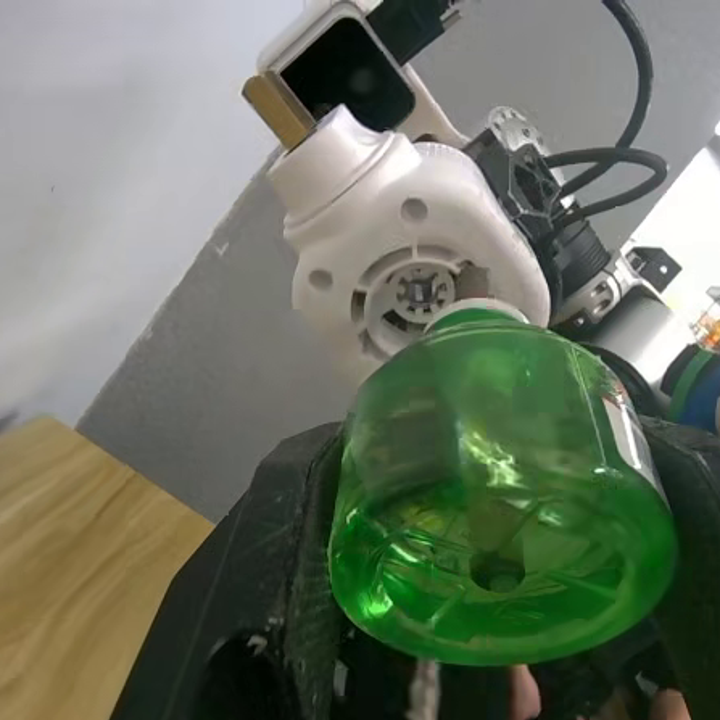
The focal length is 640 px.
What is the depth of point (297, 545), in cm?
6.8
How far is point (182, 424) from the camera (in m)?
0.719
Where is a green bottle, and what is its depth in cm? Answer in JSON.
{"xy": [504, 532], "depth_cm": 7.3}
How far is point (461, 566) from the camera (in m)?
0.077
